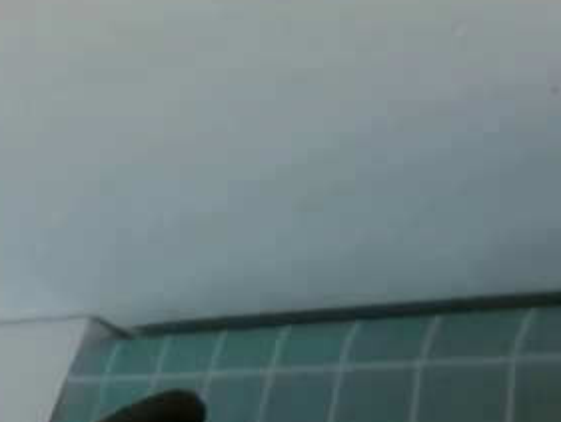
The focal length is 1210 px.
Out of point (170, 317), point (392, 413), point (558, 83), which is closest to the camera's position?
point (558, 83)

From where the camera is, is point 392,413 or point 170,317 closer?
point 392,413

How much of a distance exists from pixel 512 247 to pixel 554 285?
35 millimetres

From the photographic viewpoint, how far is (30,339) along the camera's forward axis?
2.658 feet

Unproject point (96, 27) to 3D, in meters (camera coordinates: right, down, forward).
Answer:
(-0.068, -0.068, 0.449)

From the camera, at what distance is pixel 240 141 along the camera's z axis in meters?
0.500

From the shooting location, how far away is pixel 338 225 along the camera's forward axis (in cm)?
54.7

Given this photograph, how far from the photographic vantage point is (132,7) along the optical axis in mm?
434

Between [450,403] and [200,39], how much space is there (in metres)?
0.192

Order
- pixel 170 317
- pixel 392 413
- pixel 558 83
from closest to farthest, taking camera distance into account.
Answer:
1. pixel 558 83
2. pixel 392 413
3. pixel 170 317

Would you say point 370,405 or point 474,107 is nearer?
point 474,107

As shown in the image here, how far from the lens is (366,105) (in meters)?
0.456

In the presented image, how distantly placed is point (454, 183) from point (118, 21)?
0.148m

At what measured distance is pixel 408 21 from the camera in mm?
405

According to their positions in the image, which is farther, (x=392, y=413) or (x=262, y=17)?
(x=392, y=413)

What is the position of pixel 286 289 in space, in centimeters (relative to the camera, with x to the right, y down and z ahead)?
(0.3, 4.0, 62.4)

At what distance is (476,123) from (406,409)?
0.147m

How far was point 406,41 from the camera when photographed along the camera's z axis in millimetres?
416

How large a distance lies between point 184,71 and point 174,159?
72 millimetres

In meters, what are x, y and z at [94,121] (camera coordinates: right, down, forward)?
(-0.079, -0.039, 0.515)

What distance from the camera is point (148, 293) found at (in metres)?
0.679

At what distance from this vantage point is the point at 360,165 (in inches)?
19.50

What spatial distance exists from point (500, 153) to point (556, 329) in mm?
86
